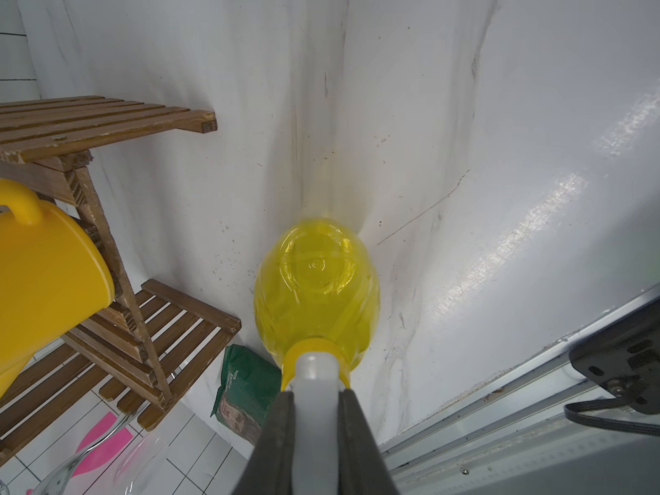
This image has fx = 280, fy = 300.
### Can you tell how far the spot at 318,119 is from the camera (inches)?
9.7 inches

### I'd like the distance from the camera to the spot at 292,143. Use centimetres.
26.6 centimetres

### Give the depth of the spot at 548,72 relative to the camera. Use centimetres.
17.7 centimetres

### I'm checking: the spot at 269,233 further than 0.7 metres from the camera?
nope

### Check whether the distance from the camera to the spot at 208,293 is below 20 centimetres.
nope

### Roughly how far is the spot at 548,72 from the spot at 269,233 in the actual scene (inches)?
10.7 inches

